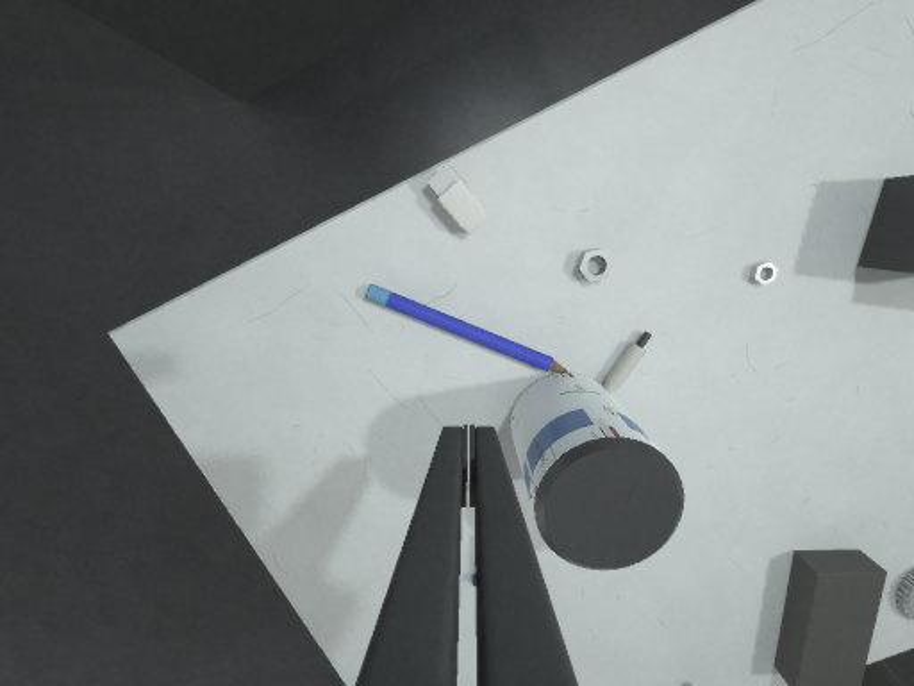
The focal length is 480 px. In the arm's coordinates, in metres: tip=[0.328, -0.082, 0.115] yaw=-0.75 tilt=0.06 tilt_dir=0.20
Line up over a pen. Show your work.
Pen: at (463, 329)
Spot straight below the gripper: (460, 328)
Error right in the picture ≈ 0.001 m
Error up in the picture ≈ -0.001 m
Picture right, in the arm's axes = (cos(yaw), sin(yaw)) = (cos(-0.75), sin(-0.75)) = (0.732, -0.682)
Picture up, in the arm's axes = (-sin(yaw), cos(yaw)) = (0.682, 0.732)
Move = error right · picture right + error up · picture up = 0.001 · (0.732, -0.682) + (-0.001) · (0.682, 0.732) = (0.000, -0.001) m
New position = tip + move = (0.328, -0.082) + (0.000, -0.001) = (0.328, -0.083) m
Length of the move = √(0.000² + (-0.001)²) = 0.001 m
Lined up to begin with (within 0.02 m)? 0.001 < 0.02, so yes
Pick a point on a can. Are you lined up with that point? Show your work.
Can: at (593, 474)
Spot straight below the gripper: (460, 328)
Error right in the picture ≈ 0.061 m
Error up in the picture ≈ -0.050 m
Picture right, in the arm's axes = (cos(yaw), sin(yaw)) = (cos(-0.75), sin(-0.75)) = (0.732, -0.682)
Picture up, in the arm's axes = (-sin(yaw), cos(yaw)) = (0.682, 0.732)
Move = error right · picture right + error up · picture up = 0.061 · (0.732, -0.682) + (-0.050) · (0.682, 0.732) = (0.011, -0.078) m
New position = tip + move = (0.328, -0.082) + (0.011, -0.078) = (0.339, -0.160) m
Length of the move = √(0.011² + (-0.078)²) = 0.079 m
Lined up (within 0.02 m)? 0.079 ≥ 0.02, so no
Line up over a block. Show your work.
Block: at (829, 617)
Spot straight below the gripper: (460, 328)
Error right in the picture ≈ 0.268 m
Error up in the picture ≈ -0.213 m
Picture right, in the arm's axes = (cos(yaw), sin(yaw)) = (cos(-0.75), sin(-0.75)) = (0.732, -0.682)
Picture up, in the arm's axes = (-sin(yaw), cos(yaw)) = (0.682, 0.732)
Move = error right · picture right + error up · picture up = 0.268 · (0.732, -0.682) + (-0.213) · (0.682, 0.732) = (0.051, -0.339) m
New position = tip + move = (0.328, -0.082) + (0.051, -0.339) = (0.379, -0.421) m
Length of the move = √(0.051² + (-0.339)²) = 0.343 m
Lined up to begin with (within 0.02 m)? 0.343 ≥ 0.02, so no
